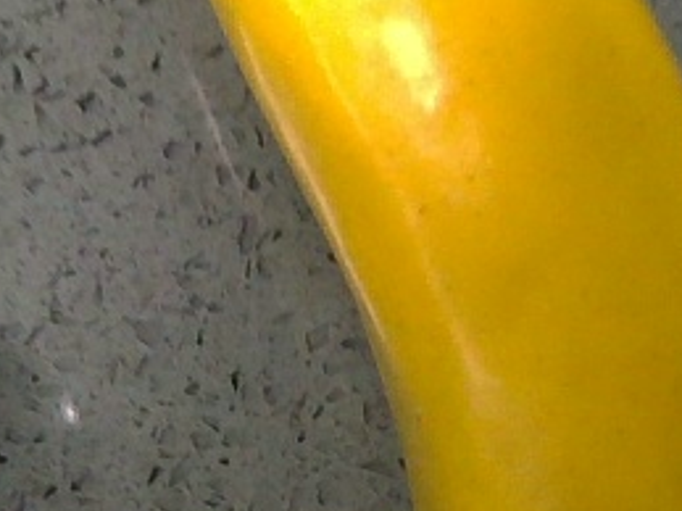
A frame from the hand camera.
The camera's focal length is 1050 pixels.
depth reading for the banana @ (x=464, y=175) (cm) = 8.8
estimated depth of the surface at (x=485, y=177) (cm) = 8.8
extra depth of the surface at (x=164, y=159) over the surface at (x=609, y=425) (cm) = 3.4
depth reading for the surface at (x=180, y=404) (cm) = 12.0
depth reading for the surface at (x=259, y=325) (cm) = 12.2
